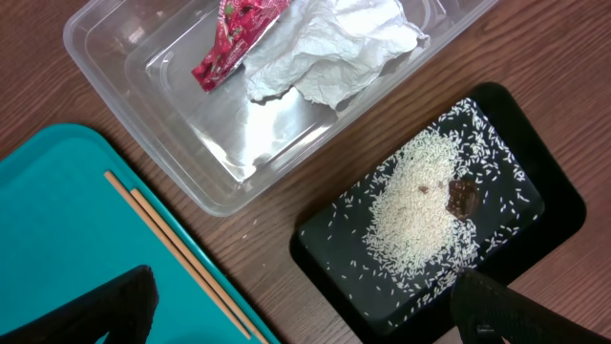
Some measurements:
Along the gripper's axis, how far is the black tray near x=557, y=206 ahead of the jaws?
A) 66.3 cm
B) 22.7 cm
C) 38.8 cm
B
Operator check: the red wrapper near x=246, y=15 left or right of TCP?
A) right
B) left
B
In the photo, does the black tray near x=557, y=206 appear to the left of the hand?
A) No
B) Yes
A
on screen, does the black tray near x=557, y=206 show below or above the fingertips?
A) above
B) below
A
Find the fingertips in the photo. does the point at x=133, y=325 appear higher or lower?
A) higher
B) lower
B
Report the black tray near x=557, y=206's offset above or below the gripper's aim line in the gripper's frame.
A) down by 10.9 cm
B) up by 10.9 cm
A
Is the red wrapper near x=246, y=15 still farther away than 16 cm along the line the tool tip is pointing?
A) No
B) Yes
B
